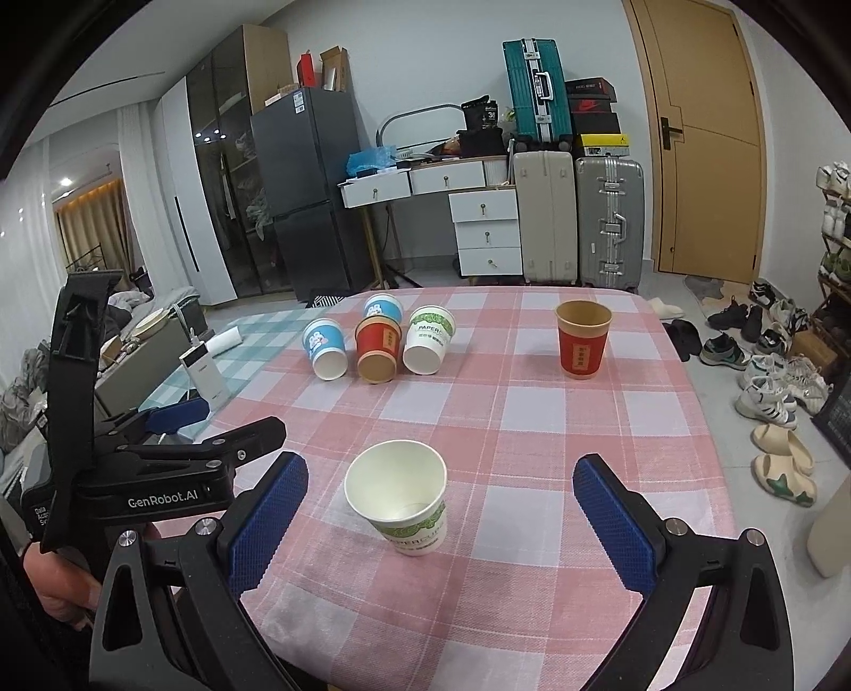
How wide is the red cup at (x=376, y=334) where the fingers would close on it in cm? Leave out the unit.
6.2
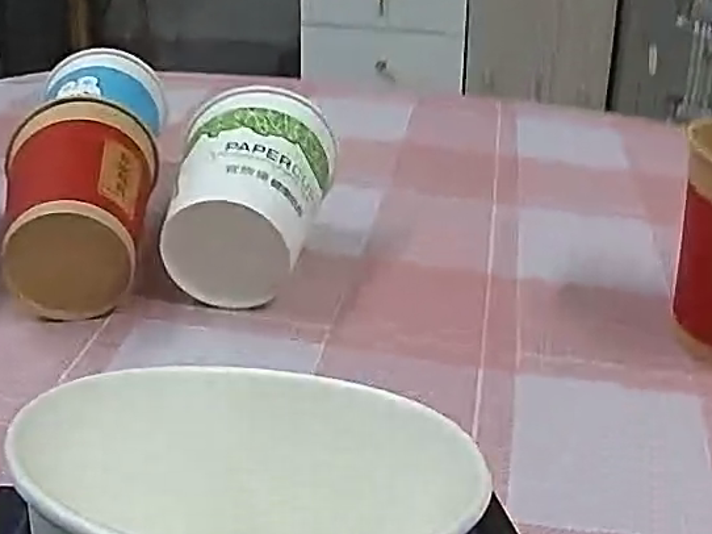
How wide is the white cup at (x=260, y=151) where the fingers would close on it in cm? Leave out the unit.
5.7
